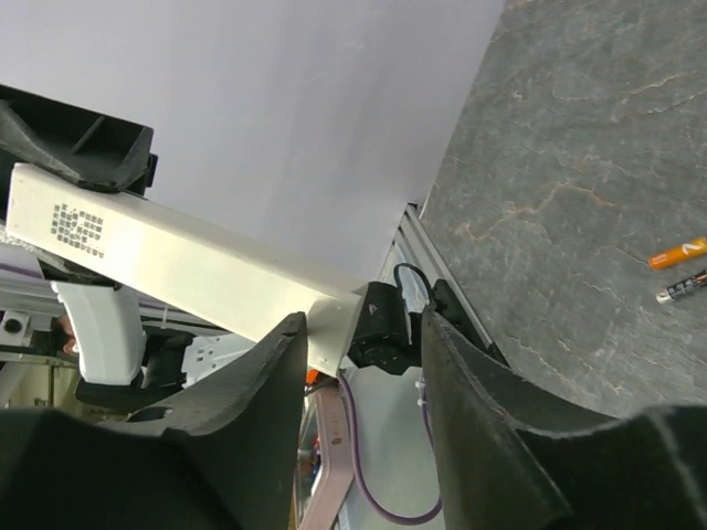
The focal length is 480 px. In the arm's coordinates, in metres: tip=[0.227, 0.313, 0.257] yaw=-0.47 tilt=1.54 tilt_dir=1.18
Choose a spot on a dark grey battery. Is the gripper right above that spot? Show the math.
Dark grey battery: pixel (693, 283)
Where the gripper would land: right of the picture
Gap right in the picture ≈ -0.033 m
Gap up in the picture ≈ 0.092 m
Picture right, in the arm's axes = (cos(yaw), sin(yaw)) = (cos(-0.47), sin(-0.47)) = (0.892, -0.453)
Picture up, in the arm's axes = (-sin(yaw), cos(yaw)) = (0.453, 0.892)
Move = gap right × picture right + gap up × picture up = -0.033 × (0.892, -0.453) + 0.092 × (0.453, 0.892) = (0.012, 0.097) m
Target = tip + move = (0.227, 0.313) + (0.012, 0.097) = (0.239, 0.410) m
Length of the move = √(0.012² + 0.097²) = 0.098 m
Lined up (within 0.02 m)? 0.098 ≥ 0.02, so no
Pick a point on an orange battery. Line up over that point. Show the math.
Orange battery: pixel (683, 252)
Where the gripper would land: right of the picture
Gap right in the picture ≈ -0.029 m
Gap up in the picture ≈ 0.113 m
Picture right, in the arm's axes = (cos(yaw), sin(yaw)) = (cos(-0.47), sin(-0.47)) = (0.892, -0.453)
Picture up, in the arm's axes = (-sin(yaw), cos(yaw)) = (0.453, 0.892)
Move = gap right × picture right + gap up × picture up = -0.029 × (0.892, -0.453) + 0.113 × (0.453, 0.892) = (0.025, 0.114) m
Target = tip + move = (0.227, 0.313) + (0.025, 0.114) = (0.252, 0.427) m
Length of the move = √(0.025² + 0.114²) = 0.117 m
Lined up to begin with (within 0.02 m)? 0.117 ≥ 0.02, so no
